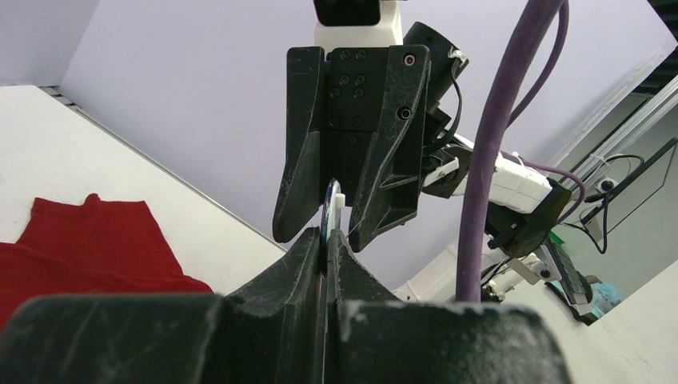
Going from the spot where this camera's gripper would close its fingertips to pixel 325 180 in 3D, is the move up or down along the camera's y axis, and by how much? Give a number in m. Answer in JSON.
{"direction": "up", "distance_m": 0.028}

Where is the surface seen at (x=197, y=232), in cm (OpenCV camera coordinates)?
(-25.9, 6.7, 63.8)

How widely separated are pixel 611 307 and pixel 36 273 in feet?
9.271

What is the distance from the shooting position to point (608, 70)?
770mm

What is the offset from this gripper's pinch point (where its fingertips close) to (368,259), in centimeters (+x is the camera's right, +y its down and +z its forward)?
(8.6, 14.7, 74.6)

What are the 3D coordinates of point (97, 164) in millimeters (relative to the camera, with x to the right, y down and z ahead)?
(-423, -56, 606)

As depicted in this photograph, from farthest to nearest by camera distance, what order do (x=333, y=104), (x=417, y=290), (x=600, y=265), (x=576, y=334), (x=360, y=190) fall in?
(x=600, y=265) → (x=576, y=334) → (x=417, y=290) → (x=333, y=104) → (x=360, y=190)

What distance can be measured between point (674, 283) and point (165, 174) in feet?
8.912

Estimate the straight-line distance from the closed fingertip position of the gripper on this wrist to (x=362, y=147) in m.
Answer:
0.090

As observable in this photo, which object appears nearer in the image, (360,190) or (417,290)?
(360,190)

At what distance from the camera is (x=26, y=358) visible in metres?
0.030

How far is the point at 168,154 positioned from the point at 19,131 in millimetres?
274

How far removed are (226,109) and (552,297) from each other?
8.483 ft

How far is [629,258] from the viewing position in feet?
7.455

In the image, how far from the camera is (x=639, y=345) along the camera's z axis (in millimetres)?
1941

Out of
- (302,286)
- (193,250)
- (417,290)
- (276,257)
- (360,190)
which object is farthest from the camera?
(417,290)

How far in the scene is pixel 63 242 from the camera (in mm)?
438

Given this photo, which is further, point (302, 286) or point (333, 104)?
point (333, 104)

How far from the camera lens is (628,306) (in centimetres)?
210.7

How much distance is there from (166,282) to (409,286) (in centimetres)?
57.0

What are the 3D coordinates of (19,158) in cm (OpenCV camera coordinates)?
(-46.7, -5.5, 50.3)

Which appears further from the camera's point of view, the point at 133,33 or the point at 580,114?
the point at 580,114

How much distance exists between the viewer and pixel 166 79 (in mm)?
737

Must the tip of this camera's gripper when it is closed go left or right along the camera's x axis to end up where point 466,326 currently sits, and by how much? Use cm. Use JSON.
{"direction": "right", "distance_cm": 1.7}

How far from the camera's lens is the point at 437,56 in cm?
27.4

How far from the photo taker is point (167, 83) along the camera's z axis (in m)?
0.739

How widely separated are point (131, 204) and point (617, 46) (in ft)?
3.400
